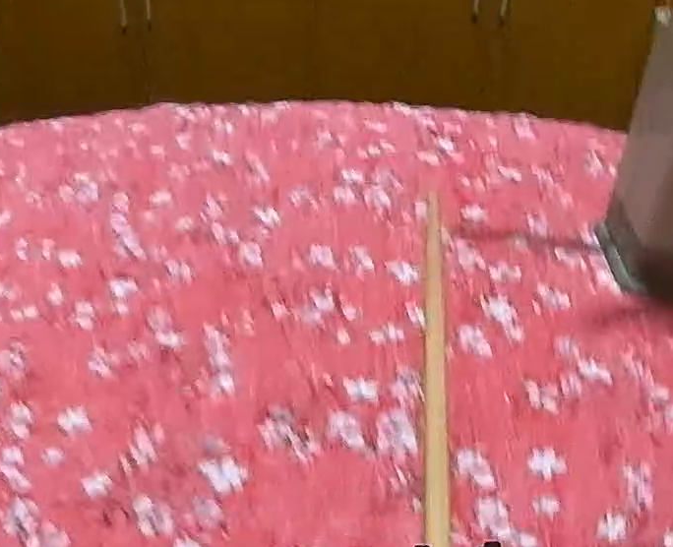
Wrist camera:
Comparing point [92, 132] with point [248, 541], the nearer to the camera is point [248, 541].
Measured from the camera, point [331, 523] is 5.8 inches away.
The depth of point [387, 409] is 6.9 inches.
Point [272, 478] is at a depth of 6.2 inches.
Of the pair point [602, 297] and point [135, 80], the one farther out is point [135, 80].
